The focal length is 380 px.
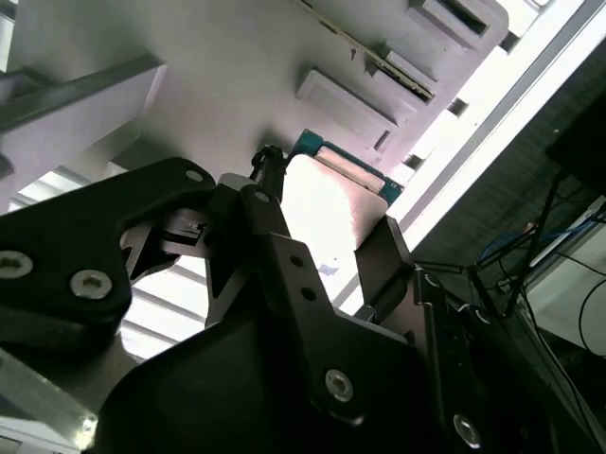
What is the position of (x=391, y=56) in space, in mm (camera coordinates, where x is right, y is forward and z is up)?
(42, 173, 78)

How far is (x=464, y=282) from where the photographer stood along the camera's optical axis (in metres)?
1.244

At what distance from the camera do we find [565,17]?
0.621ft

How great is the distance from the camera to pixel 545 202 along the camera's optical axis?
1.072m

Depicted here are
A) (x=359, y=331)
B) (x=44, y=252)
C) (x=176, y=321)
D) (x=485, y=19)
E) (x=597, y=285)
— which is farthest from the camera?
(x=597, y=285)

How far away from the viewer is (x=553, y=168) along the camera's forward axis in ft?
3.619

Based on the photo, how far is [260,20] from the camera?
190mm

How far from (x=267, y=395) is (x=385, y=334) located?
38 mm

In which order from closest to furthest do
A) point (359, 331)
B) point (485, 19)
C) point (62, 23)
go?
point (359, 331) → point (485, 19) → point (62, 23)

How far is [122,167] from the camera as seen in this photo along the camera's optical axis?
193 mm

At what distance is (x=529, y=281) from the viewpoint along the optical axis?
1.175 meters

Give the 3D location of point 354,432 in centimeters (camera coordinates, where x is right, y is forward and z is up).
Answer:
(0.9, 6.1, -3.4)

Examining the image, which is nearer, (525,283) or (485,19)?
(485,19)

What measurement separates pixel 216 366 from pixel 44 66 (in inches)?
8.72

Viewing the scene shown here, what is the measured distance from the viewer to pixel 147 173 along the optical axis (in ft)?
0.323

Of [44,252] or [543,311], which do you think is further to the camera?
[543,311]

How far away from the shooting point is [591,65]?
37.49 inches

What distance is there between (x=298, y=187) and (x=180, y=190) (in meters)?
0.054

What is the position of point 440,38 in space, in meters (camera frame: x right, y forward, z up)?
(0.071, 0.190, 0.095)

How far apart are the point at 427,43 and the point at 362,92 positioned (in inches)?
1.58

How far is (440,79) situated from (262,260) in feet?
0.538

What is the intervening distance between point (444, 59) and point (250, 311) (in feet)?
0.580
